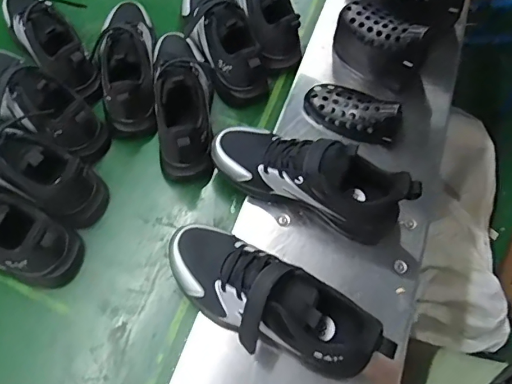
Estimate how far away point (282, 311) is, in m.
0.45
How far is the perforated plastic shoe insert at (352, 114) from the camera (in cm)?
65.5
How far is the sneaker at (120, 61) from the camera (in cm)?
70.1
